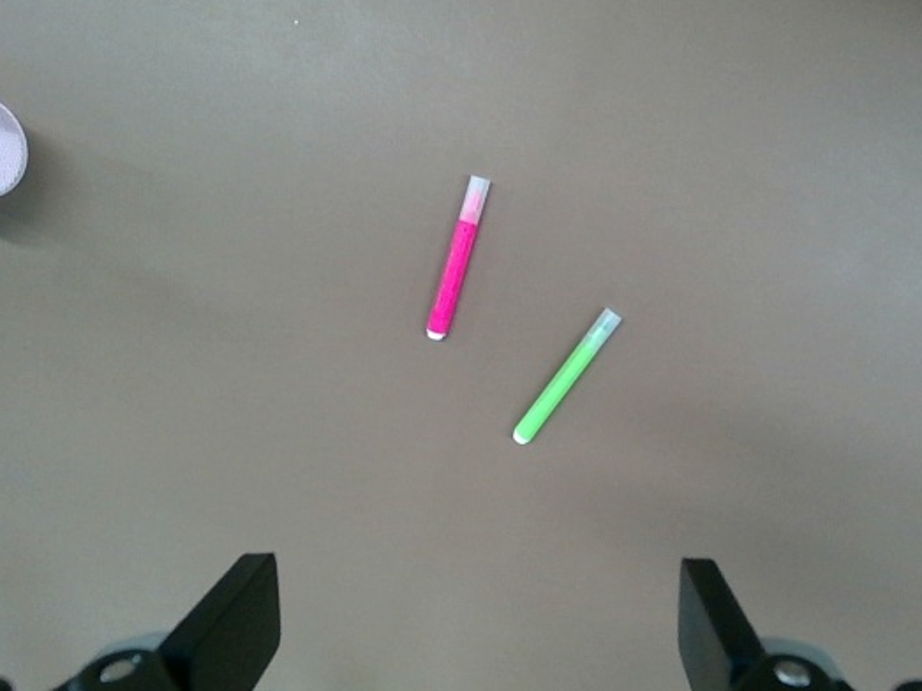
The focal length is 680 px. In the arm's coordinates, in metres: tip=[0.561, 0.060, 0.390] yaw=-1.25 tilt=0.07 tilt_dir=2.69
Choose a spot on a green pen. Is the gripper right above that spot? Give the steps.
Green pen: pixel (565, 376)
Where the gripper would land: (535, 321)
Gap right in the image ≈ 0.023 m
Gap up in the image ≈ -0.044 m
Image right, in the arm's axes = (cos(yaw), sin(yaw)) = (cos(-1.25), sin(-1.25)) = (0.315, -0.949)
Image up, in the arm's axes = (-sin(yaw), cos(yaw)) = (0.949, 0.315)
Move = gap right × image right + gap up × image up = 0.023 × (0.315, -0.949) + (-0.044) × (0.949, 0.315) = (-0.035, -0.036) m
Target = tip + move = (0.561, 0.060) + (-0.035, -0.036) = (0.526, 0.024) m
Distance to move = √((-0.035)² + (-0.036)²) = 0.050 m
Lined up (within 0.02 m)? 0.050 ≥ 0.02, so no
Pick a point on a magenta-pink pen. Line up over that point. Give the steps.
Magenta-pink pen: pixel (455, 261)
Where the gripper would land: (535, 321)
Gap right in the image ≈ -0.061 m
Gap up in the image ≈ 0.050 m
Image right, in the arm's axes = (cos(yaw), sin(yaw)) = (cos(-1.25), sin(-1.25)) = (0.315, -0.949)
Image up, in the arm's axes = (-sin(yaw), cos(yaw)) = (0.949, 0.315)
Move = gap right × image right + gap up × image up = -0.061 × (0.315, -0.949) + 0.050 × (0.949, 0.315) = (0.028, 0.074) m
Target = tip + move = (0.561, 0.060) + (0.028, 0.074) = (0.589, 0.134) m
Distance to move = √(0.028² + 0.074²) = 0.079 m
Lined up already (within 0.02 m)? 0.079 ≥ 0.02, so no
